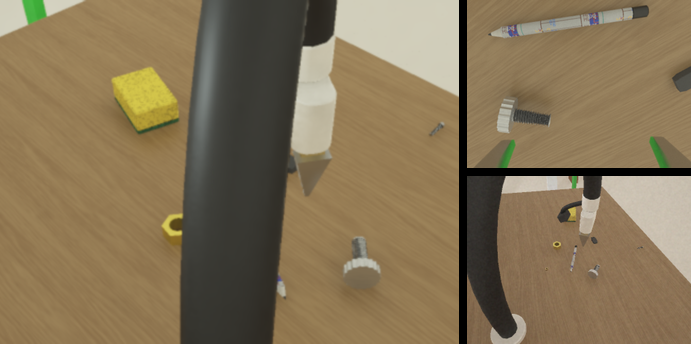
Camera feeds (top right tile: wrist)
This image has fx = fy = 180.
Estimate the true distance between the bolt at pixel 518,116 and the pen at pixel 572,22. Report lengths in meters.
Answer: The distance is about 0.11 meters.
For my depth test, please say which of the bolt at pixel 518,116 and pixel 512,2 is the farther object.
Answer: That would be the bolt at pixel 518,116.
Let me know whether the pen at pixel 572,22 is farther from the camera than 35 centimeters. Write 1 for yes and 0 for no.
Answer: 0
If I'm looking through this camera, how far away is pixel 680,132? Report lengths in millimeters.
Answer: Its depth is about 249 millimeters.
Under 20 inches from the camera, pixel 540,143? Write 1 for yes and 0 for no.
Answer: 1
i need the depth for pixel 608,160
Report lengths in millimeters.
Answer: Roughly 273 millimeters.
